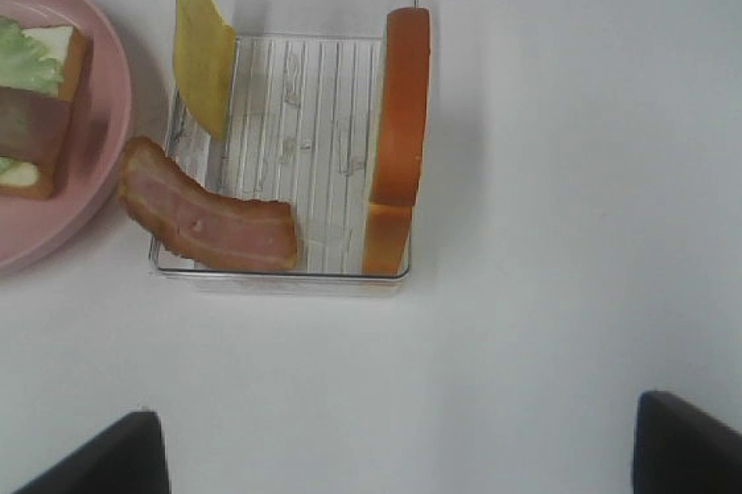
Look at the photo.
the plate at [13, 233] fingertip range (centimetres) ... 35
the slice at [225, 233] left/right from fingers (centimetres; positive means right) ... -9
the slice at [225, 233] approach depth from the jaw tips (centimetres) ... 25
